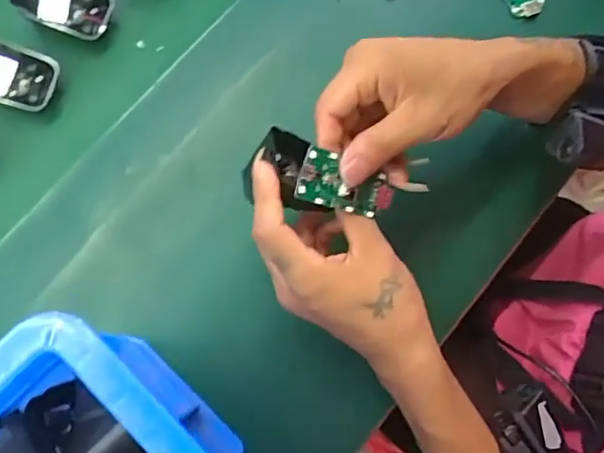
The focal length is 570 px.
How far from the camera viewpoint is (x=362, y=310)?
334 millimetres

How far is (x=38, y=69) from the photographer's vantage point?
0.43 metres

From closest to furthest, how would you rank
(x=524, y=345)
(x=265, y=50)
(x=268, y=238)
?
1. (x=268, y=238)
2. (x=265, y=50)
3. (x=524, y=345)

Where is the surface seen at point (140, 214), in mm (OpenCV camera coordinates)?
(-126, -9, 443)

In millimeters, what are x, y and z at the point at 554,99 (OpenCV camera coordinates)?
(168, -84, 380)

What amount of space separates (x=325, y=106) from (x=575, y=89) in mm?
174

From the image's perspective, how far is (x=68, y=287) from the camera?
1.384 ft

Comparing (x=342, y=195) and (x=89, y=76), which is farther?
(x=89, y=76)

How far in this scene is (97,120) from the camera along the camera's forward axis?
18.78 inches

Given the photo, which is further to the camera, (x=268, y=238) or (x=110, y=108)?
(x=110, y=108)

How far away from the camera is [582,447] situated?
45.7cm

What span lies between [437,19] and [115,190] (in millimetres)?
298

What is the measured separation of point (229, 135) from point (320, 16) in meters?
0.12

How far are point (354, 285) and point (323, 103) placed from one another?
10.7cm

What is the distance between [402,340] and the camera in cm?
33.9

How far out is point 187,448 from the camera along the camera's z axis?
26.8 centimetres

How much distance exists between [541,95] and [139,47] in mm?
307

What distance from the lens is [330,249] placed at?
15.61 inches

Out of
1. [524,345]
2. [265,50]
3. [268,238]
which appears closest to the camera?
[268,238]

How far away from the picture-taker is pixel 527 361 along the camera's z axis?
19.43 inches

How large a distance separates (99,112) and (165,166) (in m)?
0.08

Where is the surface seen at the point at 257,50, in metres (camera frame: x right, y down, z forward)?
(-0.035, -0.138, 0.449)

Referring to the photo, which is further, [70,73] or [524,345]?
[524,345]
